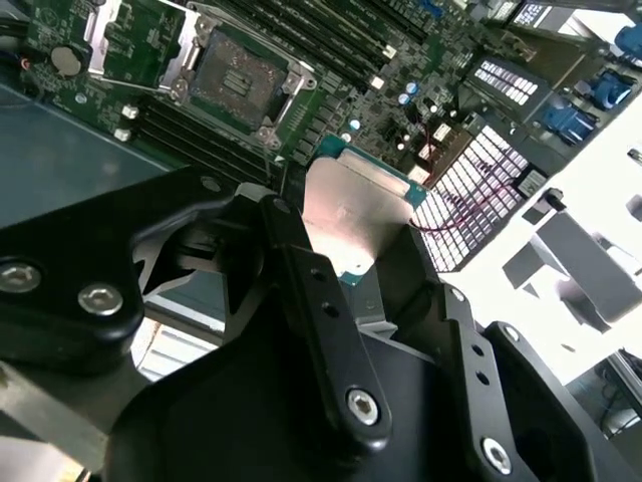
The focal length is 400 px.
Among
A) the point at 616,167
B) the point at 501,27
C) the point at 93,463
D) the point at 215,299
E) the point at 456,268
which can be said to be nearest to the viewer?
the point at 93,463

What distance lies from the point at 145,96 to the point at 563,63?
0.909ft

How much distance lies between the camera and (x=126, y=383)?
6.3cm

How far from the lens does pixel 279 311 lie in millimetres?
82

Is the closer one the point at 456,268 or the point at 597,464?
the point at 597,464

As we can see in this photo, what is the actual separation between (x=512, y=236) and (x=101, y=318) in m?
0.185

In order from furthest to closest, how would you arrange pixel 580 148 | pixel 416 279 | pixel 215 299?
pixel 215 299 > pixel 580 148 > pixel 416 279

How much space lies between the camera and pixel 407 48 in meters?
0.284

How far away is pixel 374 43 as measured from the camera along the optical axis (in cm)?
27.9

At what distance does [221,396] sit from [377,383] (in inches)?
1.02

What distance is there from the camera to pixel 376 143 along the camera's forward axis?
0.323m

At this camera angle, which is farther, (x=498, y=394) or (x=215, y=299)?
(x=215, y=299)

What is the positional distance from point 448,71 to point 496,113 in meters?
0.056

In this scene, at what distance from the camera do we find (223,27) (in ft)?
0.906

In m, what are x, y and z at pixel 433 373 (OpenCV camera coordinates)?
(0.025, 0.029, 0.087)

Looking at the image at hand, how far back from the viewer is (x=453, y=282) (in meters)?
0.213

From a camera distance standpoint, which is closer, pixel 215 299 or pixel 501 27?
pixel 215 299

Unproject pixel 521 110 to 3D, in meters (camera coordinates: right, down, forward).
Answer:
(0.108, -0.069, 0.212)

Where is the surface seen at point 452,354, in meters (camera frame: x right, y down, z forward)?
(0.030, 0.026, 0.088)

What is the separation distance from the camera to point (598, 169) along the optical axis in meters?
0.174

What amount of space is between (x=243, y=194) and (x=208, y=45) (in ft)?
0.704

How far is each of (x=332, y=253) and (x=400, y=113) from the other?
7.59 inches

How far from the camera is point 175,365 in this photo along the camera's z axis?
0.509 metres
